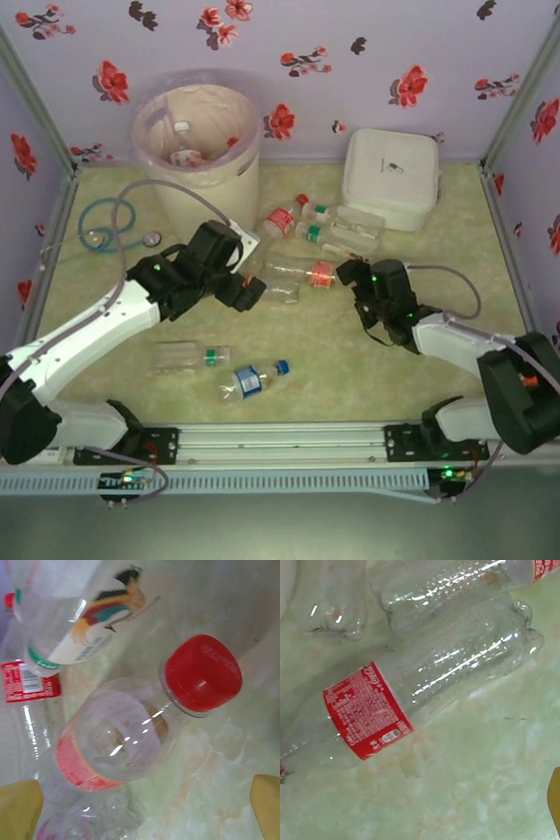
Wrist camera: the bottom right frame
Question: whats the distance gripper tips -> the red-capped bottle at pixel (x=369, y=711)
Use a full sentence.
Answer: The distance separating the red-capped bottle at pixel (x=369, y=711) from the fingertips is 12.9 centimeters.

